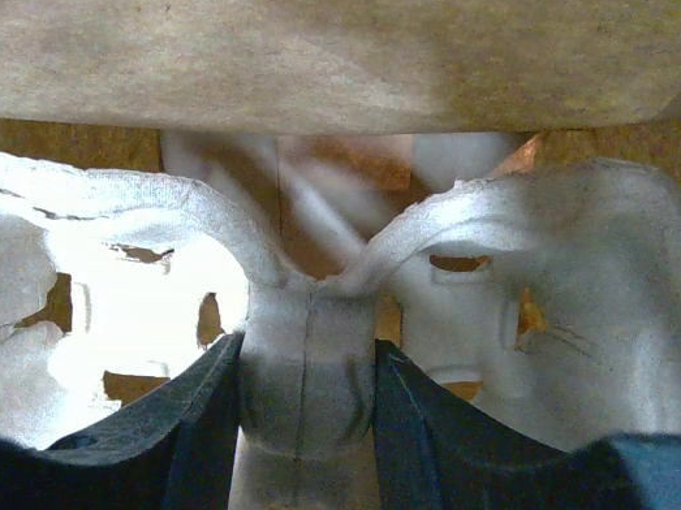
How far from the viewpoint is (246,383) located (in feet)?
0.41

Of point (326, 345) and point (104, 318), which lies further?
point (104, 318)

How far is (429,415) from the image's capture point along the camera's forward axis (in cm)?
8.1

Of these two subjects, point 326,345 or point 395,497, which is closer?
point 395,497

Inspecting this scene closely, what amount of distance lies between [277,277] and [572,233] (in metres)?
0.07

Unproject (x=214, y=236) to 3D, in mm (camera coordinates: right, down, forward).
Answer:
(-29, -4, 115)

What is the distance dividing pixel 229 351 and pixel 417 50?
0.251 feet

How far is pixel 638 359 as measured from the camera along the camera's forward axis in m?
0.13

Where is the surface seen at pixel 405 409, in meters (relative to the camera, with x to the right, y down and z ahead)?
(0.011, 0.027, 0.090)

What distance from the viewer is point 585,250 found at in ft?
0.41

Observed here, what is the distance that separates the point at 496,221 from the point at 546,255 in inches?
0.96

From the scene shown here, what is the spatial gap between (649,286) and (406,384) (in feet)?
0.22

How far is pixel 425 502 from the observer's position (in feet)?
0.24

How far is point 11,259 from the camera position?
136mm

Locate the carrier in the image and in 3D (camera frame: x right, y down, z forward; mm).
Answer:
[83, 266], at (-80, 3, 155)

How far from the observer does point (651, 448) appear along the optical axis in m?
0.03

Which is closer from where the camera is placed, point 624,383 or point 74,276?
point 624,383

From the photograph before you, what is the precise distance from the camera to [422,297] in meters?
0.14
